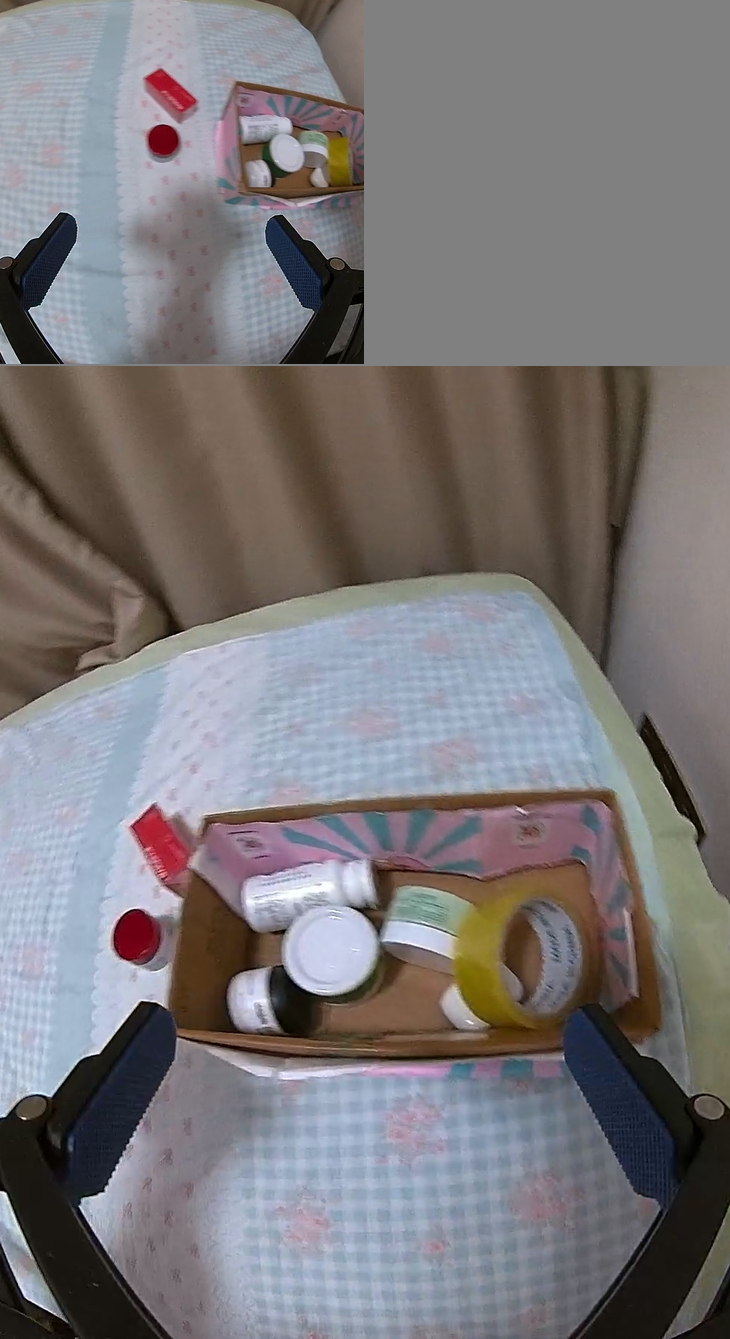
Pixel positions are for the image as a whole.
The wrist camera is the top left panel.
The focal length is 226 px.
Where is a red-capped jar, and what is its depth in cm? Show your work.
Position in the image: (162, 140)
Edges: (161, 124), (165, 158)
Apparent span = √((165 − 161)² + (158 − 124)²) = 34 px
Real span ≈ 5.5 cm
Depth = focal length × real span ÷ apparent span = 226 × 5.5 ÷ 34 = 36.6 cm
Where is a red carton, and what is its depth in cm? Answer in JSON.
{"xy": [171, 95], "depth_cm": 38.2}
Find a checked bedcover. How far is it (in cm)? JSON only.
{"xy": [26, 147], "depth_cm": 35.7}
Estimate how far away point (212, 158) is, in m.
0.383
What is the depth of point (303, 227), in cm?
33.7
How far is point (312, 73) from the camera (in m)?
0.485
